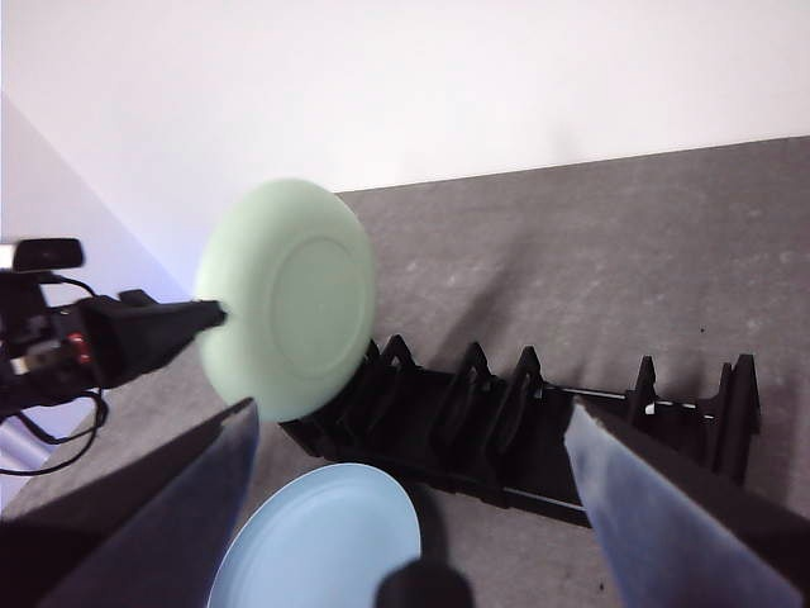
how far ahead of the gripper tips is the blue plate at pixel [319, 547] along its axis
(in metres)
Approx. 0.282 metres.
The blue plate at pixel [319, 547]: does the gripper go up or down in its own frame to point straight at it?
Down.
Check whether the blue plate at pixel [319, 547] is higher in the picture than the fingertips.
No.
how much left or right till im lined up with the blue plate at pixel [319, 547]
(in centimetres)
Left 8.5 centimetres.
